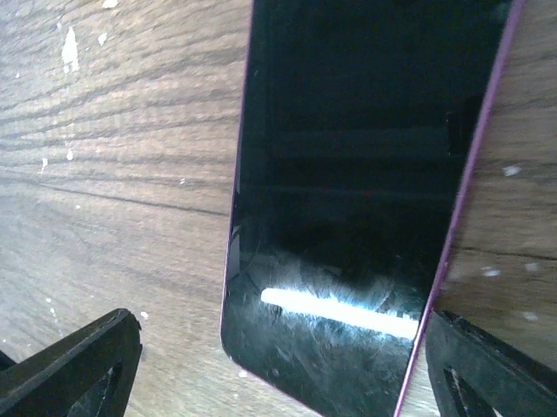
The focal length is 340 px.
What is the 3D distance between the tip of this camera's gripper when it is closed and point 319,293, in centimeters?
2.1

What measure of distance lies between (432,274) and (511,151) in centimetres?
3.6

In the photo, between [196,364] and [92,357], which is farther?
[196,364]

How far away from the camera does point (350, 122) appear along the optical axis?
0.10 m

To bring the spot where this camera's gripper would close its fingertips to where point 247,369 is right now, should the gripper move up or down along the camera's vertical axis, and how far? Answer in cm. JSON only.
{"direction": "down", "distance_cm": 3.1}

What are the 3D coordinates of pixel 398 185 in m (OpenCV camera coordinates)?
(0.033, -0.006, 0.092)

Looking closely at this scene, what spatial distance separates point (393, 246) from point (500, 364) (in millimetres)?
38

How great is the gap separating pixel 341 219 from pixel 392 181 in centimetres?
1.9

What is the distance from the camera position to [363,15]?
0.292 ft

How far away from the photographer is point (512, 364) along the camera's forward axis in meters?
0.06

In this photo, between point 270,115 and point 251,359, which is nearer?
point 270,115

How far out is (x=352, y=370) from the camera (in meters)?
0.11

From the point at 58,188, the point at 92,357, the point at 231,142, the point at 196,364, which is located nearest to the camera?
the point at 92,357

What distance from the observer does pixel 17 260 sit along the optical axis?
27.5 cm

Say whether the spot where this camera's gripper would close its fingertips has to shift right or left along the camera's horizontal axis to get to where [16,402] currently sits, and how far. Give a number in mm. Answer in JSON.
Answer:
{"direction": "left", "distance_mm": 43}

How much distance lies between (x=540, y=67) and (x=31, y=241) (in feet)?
1.00

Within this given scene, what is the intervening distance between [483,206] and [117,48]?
162 millimetres

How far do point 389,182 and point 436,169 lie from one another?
12 mm

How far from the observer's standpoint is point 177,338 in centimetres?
17.3

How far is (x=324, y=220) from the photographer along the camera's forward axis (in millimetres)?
105

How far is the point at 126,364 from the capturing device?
8.8 cm

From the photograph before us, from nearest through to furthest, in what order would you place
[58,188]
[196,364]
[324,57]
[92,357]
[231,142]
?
[92,357] → [324,57] → [231,142] → [196,364] → [58,188]

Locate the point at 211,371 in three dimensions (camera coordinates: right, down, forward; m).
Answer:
(-0.031, 0.079, 0.163)

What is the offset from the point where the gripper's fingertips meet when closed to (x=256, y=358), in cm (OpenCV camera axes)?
(-1.0, 2.4, 3.7)

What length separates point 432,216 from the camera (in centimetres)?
8.9

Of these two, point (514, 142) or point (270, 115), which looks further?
point (270, 115)

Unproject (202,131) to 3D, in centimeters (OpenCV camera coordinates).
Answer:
(-3.0, -3.1, 13.7)
